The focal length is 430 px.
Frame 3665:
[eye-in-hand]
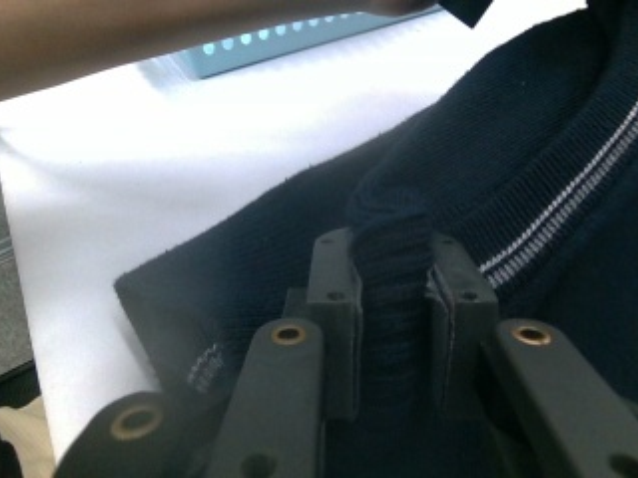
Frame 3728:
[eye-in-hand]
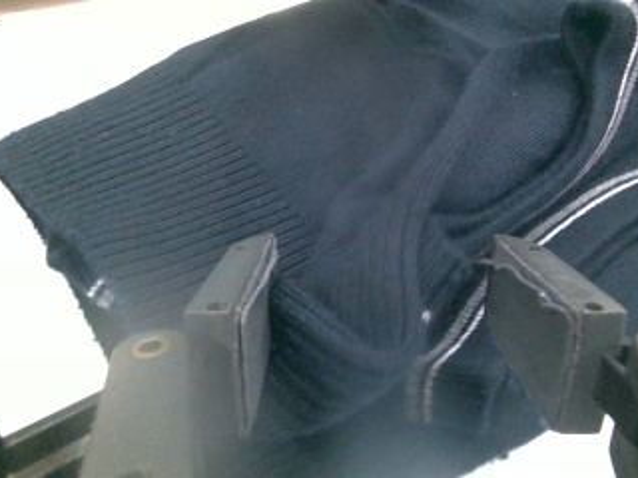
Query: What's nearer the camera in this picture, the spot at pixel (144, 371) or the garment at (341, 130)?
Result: the spot at pixel (144, 371)
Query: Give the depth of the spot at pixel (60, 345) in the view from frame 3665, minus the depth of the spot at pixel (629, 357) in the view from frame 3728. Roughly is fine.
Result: 5 inches
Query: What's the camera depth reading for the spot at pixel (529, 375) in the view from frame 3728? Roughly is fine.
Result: about 3 inches
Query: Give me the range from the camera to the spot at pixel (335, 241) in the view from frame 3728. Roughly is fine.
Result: about 5 inches
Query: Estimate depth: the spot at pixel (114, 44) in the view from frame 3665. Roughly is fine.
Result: about 6 inches
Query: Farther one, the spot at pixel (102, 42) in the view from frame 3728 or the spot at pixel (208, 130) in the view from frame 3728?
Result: the spot at pixel (102, 42) in the view from frame 3728
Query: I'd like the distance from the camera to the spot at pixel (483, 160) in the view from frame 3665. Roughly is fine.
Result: about 6 inches
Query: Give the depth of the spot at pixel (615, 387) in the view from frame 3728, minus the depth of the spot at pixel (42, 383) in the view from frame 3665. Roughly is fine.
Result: -4 inches
